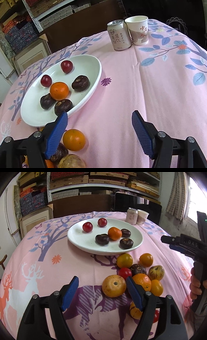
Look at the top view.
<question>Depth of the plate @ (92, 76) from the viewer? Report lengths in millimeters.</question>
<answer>276</answer>
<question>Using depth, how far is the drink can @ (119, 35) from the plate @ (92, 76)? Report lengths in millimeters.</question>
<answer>150</answer>
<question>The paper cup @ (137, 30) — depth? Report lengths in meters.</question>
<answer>0.287</answer>
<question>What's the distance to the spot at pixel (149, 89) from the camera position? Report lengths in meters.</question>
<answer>0.201</answer>
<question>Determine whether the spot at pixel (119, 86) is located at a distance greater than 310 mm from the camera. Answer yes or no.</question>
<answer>No</answer>
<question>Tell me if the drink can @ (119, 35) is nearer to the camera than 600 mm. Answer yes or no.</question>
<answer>Yes</answer>
